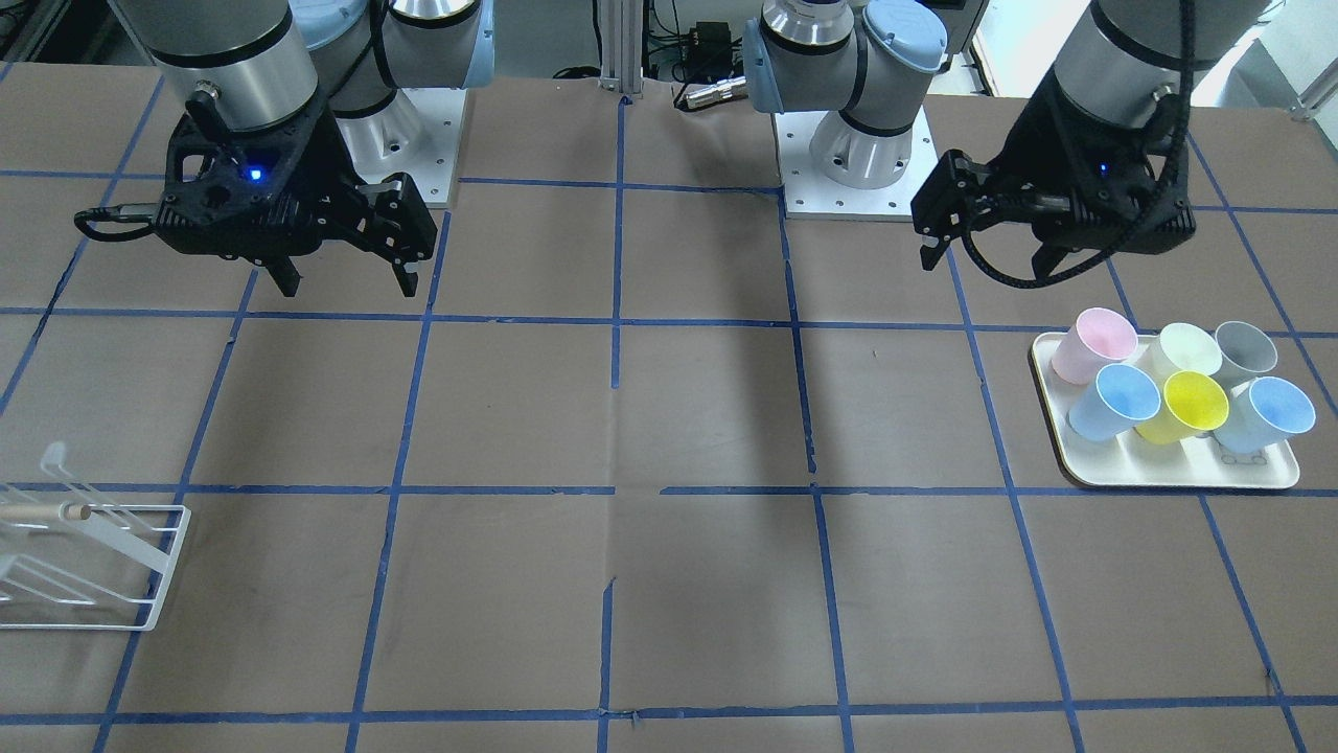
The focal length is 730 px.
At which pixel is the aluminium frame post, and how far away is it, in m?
(622, 38), 1.108 m
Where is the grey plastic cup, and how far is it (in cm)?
(1245, 352), 92.8 cm
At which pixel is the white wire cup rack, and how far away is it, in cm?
(69, 560), 77.6 cm
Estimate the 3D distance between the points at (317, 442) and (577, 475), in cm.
31.3
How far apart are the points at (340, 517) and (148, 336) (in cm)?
37.4
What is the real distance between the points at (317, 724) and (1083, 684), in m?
0.786
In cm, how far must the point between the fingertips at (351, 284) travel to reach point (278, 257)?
5.3
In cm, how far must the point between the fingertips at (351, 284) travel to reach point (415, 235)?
9.8
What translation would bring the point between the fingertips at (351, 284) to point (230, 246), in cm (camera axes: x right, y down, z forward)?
0.3, 0.0, -16.2
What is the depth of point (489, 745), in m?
0.715
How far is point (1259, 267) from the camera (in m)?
1.076
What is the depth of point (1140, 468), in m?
0.899
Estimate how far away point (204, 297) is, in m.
0.956
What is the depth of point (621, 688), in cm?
74.6
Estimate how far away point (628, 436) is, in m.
0.889
